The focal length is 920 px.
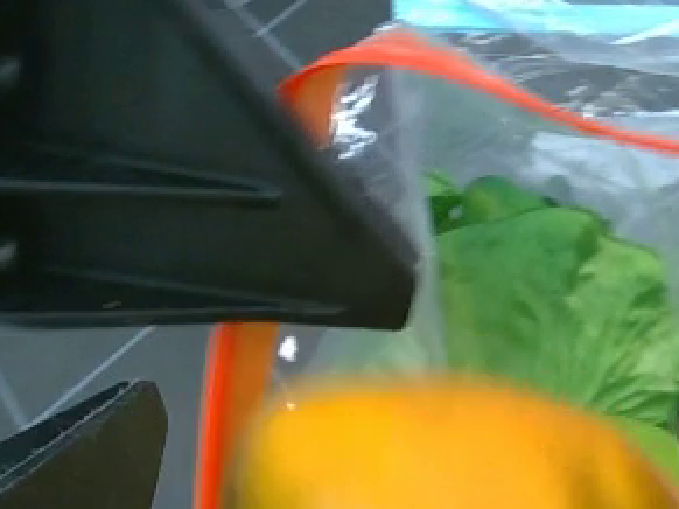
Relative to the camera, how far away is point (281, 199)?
159 mm

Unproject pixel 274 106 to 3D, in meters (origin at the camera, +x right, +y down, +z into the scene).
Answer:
(-0.010, -0.024, 0.151)

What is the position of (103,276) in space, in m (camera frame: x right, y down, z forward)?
(-0.040, 0.004, 0.162)

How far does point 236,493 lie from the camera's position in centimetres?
17.7

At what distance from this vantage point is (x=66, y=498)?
0.373 feet

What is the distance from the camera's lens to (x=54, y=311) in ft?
0.508

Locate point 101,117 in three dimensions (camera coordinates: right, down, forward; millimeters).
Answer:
(-37, -21, 148)

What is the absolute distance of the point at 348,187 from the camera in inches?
6.37

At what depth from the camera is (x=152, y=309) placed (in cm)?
16.0

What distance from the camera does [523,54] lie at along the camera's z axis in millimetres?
422

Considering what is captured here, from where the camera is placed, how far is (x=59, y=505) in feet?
0.368

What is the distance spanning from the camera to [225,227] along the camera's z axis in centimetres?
16.1

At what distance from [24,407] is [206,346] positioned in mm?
95

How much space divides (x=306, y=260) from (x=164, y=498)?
271 mm
